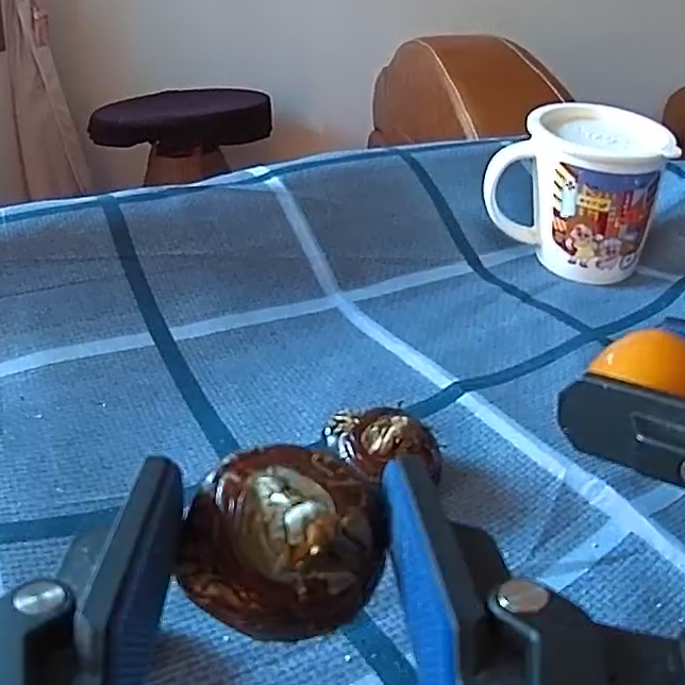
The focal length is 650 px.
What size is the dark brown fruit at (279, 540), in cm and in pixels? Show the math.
Real size ≈ 3.7 cm
Opposite edges: (191, 503), (377, 581)
Size in the image = √((377 - 191)² + (581 - 503)²) = 202 px
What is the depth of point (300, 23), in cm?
225.6
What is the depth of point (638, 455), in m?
0.117
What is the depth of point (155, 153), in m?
2.050
